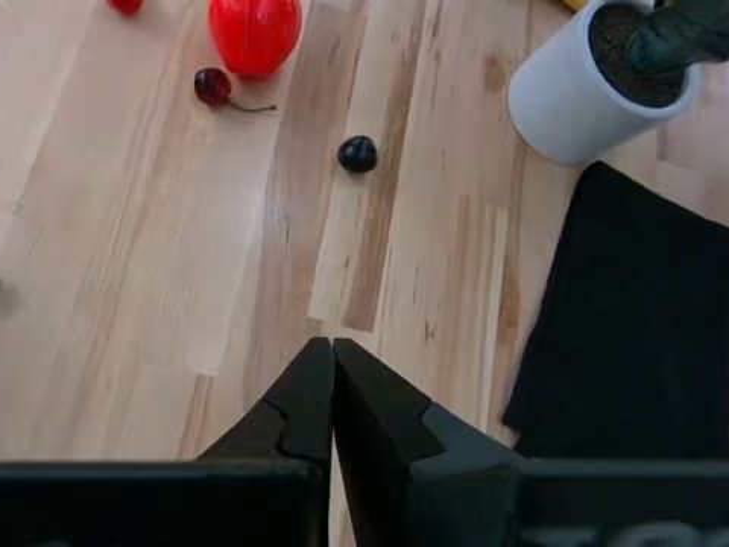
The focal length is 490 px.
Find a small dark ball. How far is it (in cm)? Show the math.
Position in the image: (357, 151)
Endpoints: (337, 154), (377, 154)
Apparent span = 377 - 337 = 40 px
Actual span ≈ 2.6 cm
Distance from the camera = focal length × actual span / apparent span = 490 × 2.6 / 40 = 31.9 cm
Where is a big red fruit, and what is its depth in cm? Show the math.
Position in the image: (255, 25)
Endpoints: (214, 39), (296, 39)
Apparent span = 296 - 214 = 82 px
Actual span ≈ 5.0 cm
Distance from the camera = focal length × actual span / apparent span = 490 × 5.0 / 82 = 29.9 cm
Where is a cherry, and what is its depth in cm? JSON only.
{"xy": [211, 82], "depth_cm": 30.4}
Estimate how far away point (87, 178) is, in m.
0.29
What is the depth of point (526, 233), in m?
0.36
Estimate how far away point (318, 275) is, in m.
0.31
